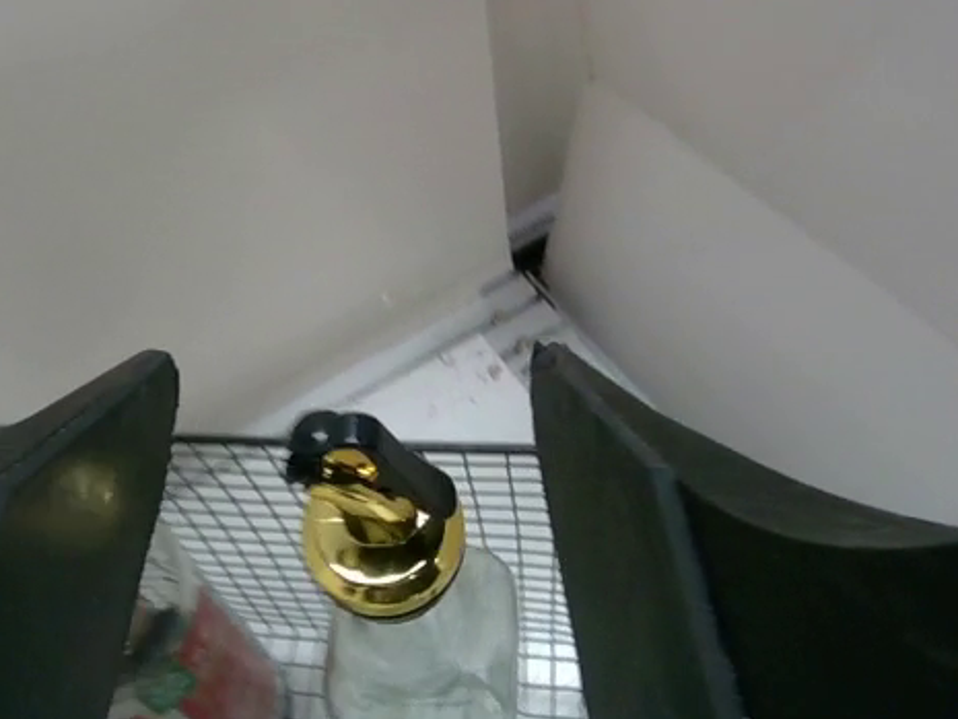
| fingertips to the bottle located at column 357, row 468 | 22 mm |
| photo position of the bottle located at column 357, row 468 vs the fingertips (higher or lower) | lower |
